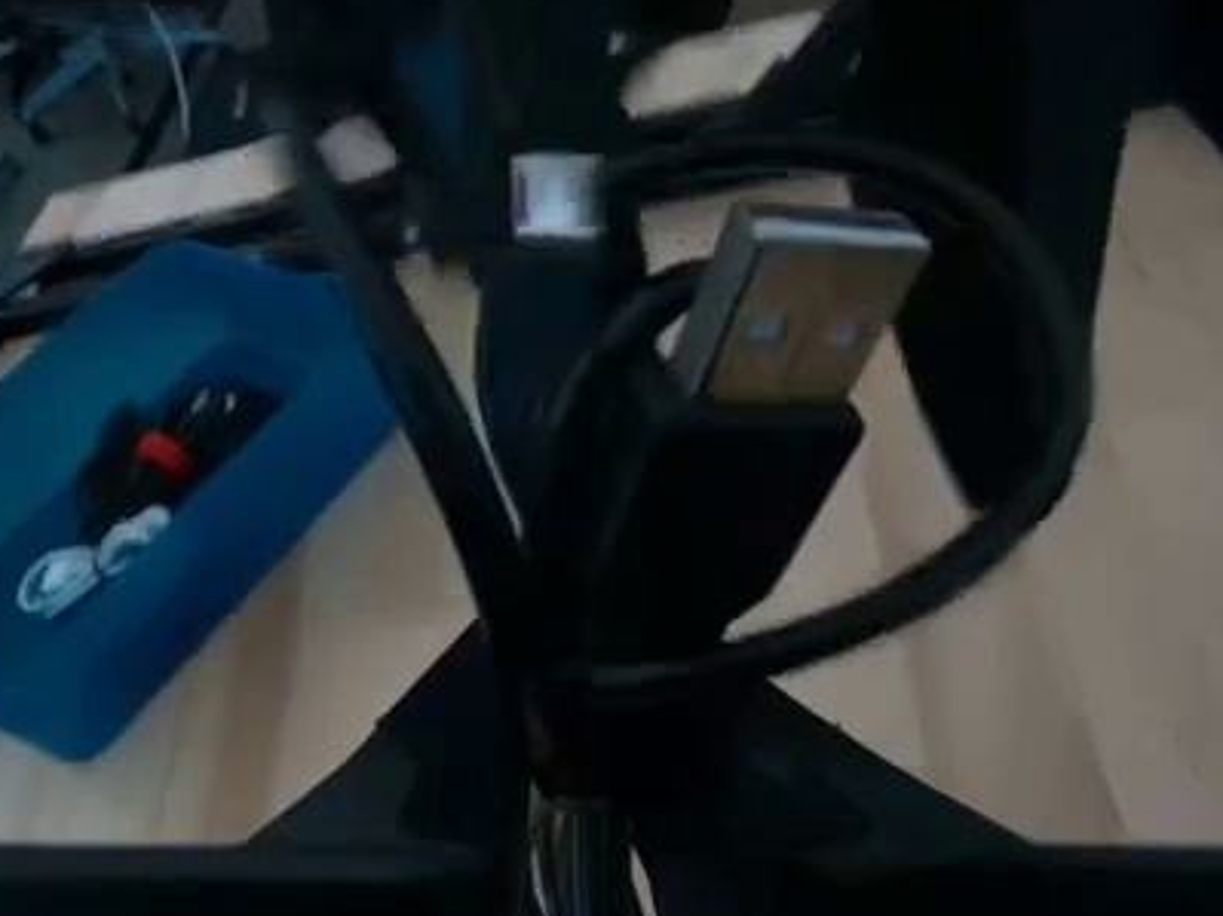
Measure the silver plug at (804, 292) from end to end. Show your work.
Real span ≈ 1.5 cm
Edge pixels: (761, 403), (837, 209)
Span in pixels = sqrt((837 - 761)^2 + (403 - 209)^2) = 208 px
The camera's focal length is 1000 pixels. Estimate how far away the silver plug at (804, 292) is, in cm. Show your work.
Distance from the camera = focal length * real span / span in pixels = 1000 * 1.5 / 208 = 7.2 cm
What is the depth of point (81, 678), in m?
0.41
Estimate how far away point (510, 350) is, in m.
0.10
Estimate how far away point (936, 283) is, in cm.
10.7
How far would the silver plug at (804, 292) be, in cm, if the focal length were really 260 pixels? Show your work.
Distance from the camera = focal length * real span / span in pixels = 260 * 1.5 / 208 = 1.9 cm
